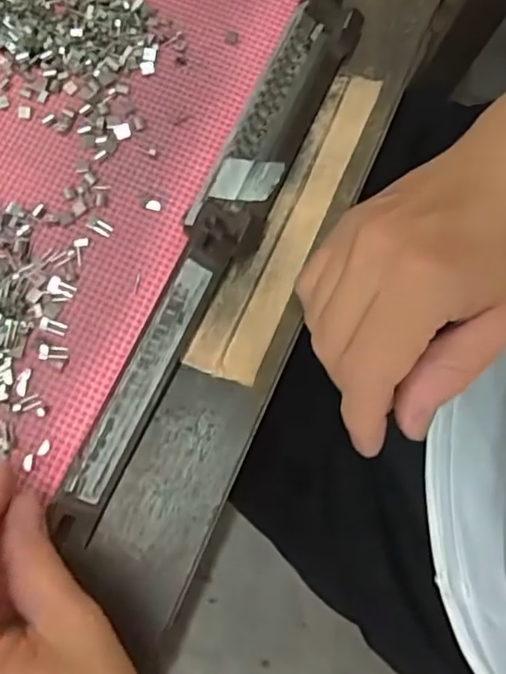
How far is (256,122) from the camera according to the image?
27.7 cm

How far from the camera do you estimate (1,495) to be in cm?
22.0

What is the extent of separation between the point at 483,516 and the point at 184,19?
302 millimetres

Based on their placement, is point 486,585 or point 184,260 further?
point 486,585

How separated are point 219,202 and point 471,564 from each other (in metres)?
0.229

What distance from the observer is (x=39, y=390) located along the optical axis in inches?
10.36

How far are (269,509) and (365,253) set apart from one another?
0.976 ft

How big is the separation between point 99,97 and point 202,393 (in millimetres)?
158

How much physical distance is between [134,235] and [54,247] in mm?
38

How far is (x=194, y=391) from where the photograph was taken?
0.927 ft

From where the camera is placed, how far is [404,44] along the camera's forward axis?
31.8cm

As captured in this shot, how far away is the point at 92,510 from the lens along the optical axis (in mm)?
260

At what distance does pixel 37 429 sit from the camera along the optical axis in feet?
0.855

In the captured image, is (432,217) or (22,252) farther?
(22,252)

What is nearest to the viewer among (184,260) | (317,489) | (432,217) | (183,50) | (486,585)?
(432,217)

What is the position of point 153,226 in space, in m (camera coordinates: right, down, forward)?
(-0.049, -0.054, 0.278)

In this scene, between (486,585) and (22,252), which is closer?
(22,252)

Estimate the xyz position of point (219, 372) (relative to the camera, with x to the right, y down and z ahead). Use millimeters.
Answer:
(-17, 16, 283)

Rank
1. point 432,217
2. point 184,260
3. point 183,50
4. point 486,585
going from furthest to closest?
point 486,585, point 183,50, point 184,260, point 432,217

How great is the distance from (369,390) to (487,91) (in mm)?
1069

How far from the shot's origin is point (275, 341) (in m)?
0.286

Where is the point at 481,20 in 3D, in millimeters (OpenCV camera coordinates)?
(201, -279, 504)

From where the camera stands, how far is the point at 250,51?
0.296 meters
